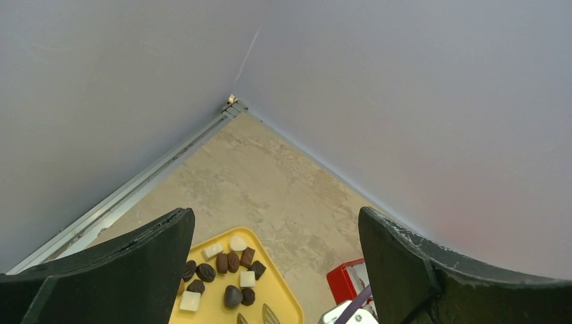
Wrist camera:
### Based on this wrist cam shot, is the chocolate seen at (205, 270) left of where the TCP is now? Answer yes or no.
Yes.

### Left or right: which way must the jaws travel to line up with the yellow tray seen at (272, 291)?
Left.

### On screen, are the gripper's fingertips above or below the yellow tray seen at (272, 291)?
In the shot, the gripper's fingertips are above the yellow tray seen at (272, 291).

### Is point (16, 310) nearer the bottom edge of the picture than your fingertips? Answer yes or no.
Yes.

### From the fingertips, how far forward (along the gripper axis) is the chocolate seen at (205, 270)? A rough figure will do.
About 11 centimeters along the axis.

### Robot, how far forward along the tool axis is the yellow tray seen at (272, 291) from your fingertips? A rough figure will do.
Roughly 10 centimeters ahead of the tips.

